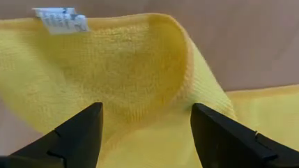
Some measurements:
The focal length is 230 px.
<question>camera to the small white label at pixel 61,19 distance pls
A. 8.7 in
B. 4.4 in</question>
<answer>B.</answer>
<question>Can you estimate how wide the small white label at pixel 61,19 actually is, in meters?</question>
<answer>0.013 m.</answer>
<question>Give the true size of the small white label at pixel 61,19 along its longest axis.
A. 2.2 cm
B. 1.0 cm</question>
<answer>A.</answer>
